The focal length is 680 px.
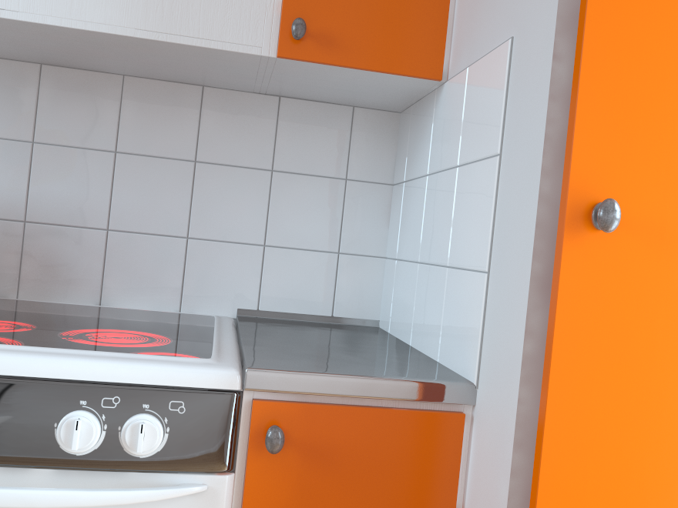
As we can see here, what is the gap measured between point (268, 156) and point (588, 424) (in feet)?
3.51

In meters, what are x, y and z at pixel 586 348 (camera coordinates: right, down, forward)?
(0.30, 0.11, 0.83)

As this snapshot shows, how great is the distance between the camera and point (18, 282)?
159 centimetres

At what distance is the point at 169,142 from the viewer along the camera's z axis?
64.5 inches

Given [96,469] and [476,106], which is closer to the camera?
[96,469]

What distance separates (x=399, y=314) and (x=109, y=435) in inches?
29.6

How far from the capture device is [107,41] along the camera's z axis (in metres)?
1.34

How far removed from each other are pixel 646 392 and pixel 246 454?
565 millimetres

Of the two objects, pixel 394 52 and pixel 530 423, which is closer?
pixel 530 423

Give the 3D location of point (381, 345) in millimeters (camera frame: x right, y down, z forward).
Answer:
(88, 188, 1407)

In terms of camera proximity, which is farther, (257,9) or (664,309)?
(257,9)

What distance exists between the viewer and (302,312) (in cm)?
171

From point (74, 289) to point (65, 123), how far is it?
0.39 m

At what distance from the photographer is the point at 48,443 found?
3.14 feet

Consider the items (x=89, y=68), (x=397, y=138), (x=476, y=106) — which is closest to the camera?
(x=476, y=106)

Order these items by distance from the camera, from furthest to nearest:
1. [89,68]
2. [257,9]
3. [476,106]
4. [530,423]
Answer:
[89,68]
[257,9]
[476,106]
[530,423]

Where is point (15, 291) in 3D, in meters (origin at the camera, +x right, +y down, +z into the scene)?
(-0.75, 0.09, 1.59)

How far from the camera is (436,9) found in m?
1.37

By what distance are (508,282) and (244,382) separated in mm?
417

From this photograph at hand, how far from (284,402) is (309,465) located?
103 mm

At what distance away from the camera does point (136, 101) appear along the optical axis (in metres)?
1.62

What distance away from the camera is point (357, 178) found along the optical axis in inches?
67.7

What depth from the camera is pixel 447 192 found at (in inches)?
51.3
